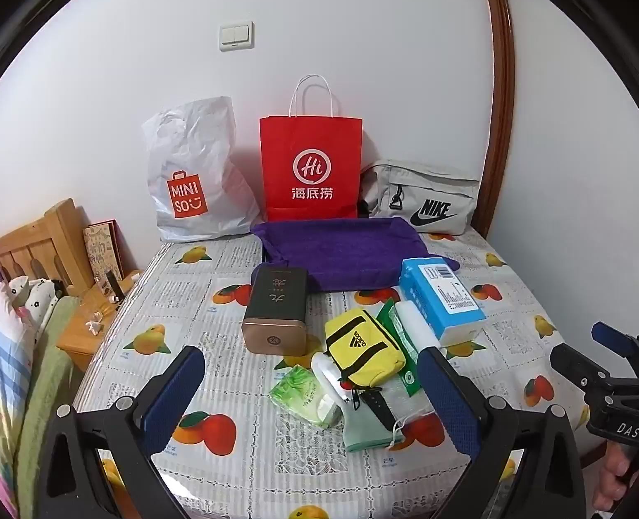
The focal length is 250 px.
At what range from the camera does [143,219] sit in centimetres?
67.8

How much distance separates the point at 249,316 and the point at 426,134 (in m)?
0.698

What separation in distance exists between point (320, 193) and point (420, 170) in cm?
26.6

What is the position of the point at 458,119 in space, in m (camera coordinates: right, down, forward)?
(0.437, -0.446, 0.618)

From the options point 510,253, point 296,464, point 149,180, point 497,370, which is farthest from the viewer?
point 510,253

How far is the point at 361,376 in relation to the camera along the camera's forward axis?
0.255m

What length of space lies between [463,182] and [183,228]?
0.739 m

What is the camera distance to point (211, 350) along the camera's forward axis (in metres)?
0.321

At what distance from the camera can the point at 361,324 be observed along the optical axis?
30.1 centimetres

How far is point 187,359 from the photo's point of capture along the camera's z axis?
0.086 m

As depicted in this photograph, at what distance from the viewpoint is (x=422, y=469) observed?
0.191 metres

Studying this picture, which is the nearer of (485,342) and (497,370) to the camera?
(497,370)

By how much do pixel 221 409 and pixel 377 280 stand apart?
1.064 feet

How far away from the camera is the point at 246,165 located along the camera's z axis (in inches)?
25.53

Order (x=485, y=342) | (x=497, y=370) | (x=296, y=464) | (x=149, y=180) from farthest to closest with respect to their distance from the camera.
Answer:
1. (x=149, y=180)
2. (x=485, y=342)
3. (x=497, y=370)
4. (x=296, y=464)

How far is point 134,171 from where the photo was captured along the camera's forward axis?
0.590 metres

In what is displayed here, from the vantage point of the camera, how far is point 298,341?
0.311m

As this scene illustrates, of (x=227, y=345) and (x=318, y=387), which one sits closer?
(x=318, y=387)

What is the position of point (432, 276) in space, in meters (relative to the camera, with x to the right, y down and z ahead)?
(0.187, 0.026, 0.391)

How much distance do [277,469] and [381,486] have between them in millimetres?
113

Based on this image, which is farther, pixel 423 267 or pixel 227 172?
pixel 227 172

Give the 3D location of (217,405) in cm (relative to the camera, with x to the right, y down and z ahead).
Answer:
(-12.4, 17.7, 25.3)

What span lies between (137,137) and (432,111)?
0.869 metres
